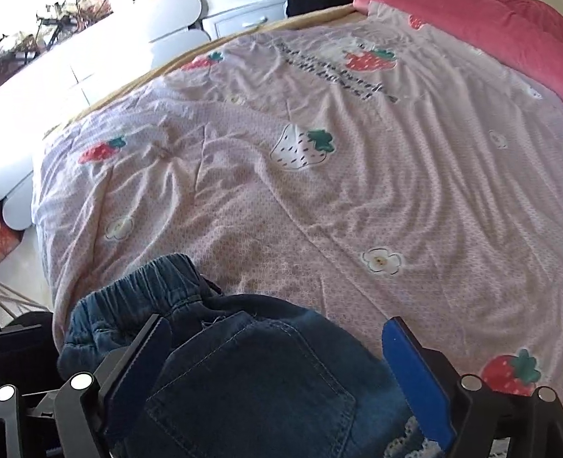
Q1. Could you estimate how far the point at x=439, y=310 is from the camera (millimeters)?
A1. About 206 mm from the camera.

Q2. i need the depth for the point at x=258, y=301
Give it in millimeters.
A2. I'd estimate 198 mm.

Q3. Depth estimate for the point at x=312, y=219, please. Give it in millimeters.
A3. Close to 269 mm.

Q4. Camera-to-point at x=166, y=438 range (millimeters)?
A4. I'd estimate 131 mm.

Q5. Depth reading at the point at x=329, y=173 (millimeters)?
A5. It's 296 mm away.

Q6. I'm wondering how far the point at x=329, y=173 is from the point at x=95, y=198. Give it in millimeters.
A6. It's about 252 mm.

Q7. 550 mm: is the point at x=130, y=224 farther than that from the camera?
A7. no

